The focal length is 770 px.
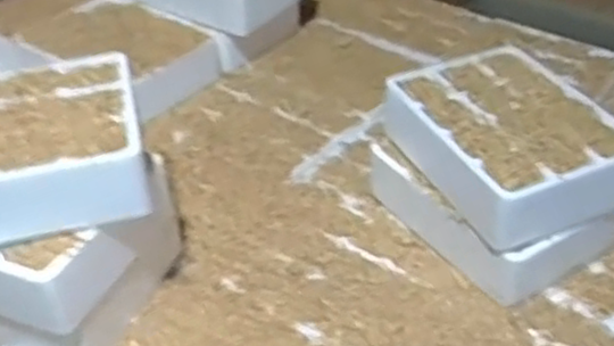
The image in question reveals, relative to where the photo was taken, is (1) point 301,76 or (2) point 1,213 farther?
(1) point 301,76

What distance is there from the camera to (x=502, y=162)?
748 mm

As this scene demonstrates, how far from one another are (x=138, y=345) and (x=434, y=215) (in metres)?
0.34

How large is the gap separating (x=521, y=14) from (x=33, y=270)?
1606 millimetres

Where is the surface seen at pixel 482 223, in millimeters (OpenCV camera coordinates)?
(175, 50, 759)

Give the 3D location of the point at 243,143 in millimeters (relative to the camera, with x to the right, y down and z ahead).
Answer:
(-84, -38, 1026)

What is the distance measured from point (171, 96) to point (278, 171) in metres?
0.21

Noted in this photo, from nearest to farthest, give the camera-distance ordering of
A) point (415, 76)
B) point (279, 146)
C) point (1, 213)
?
1. point (1, 213)
2. point (415, 76)
3. point (279, 146)

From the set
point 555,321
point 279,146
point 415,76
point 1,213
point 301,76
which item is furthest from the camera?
point 301,76

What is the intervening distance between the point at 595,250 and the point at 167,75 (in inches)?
23.77

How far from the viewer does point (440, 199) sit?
0.82m

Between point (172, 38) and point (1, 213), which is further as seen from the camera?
point (172, 38)

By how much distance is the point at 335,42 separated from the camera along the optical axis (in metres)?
1.24

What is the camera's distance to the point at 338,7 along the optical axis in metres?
1.39

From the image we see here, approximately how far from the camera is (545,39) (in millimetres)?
1264

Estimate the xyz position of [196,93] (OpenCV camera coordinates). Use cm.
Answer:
(-16.2, -11.6, 113.6)

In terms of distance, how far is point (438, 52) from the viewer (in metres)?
1.27

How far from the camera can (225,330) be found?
775mm

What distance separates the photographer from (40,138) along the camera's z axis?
2.180ft

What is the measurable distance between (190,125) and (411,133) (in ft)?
1.17

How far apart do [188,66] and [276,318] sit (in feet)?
1.50

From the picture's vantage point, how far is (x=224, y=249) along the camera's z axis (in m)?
0.86

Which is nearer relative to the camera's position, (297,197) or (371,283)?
(371,283)
